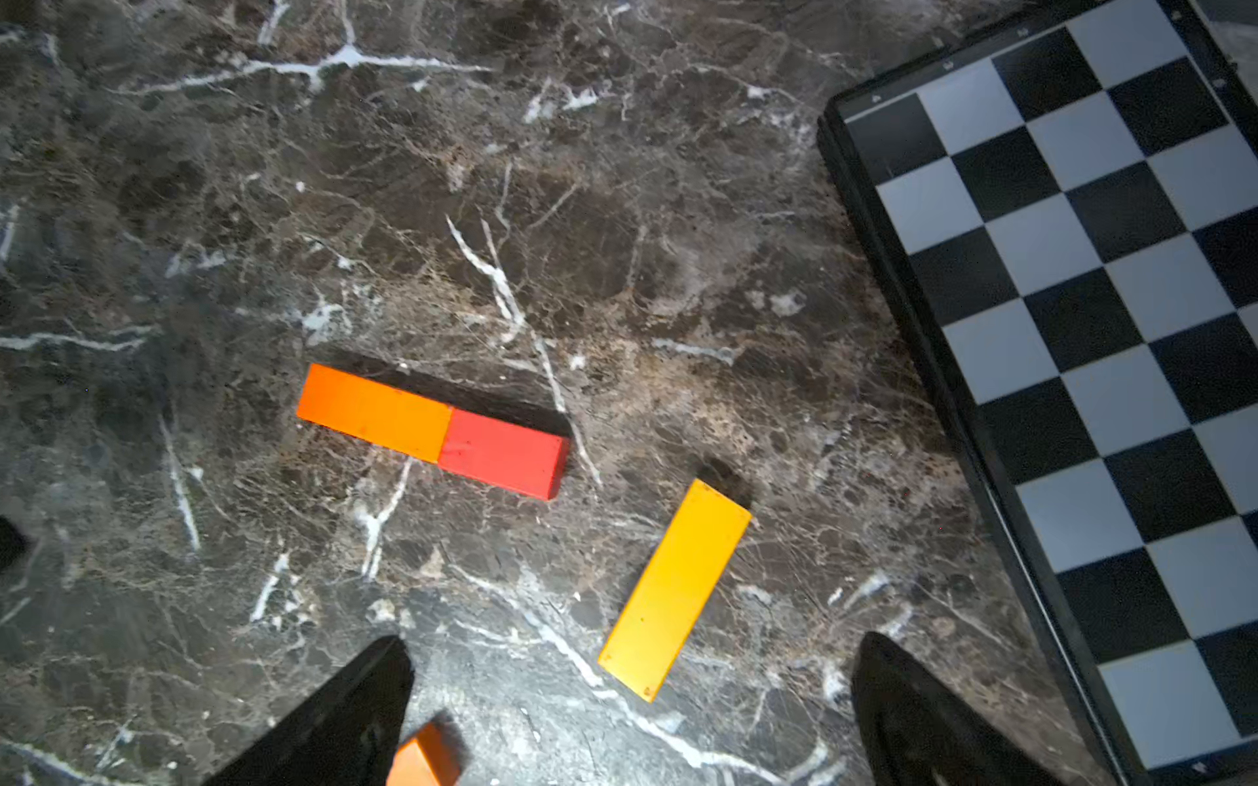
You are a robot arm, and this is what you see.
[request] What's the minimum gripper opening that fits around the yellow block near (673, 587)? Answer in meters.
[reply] 0.03 m
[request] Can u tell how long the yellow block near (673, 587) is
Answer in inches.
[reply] 4 in
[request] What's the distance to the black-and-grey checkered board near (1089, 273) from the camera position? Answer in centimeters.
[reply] 18 cm
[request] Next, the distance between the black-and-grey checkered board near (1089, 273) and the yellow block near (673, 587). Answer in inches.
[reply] 8 in
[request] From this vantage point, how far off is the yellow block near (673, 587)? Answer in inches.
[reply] 8 in
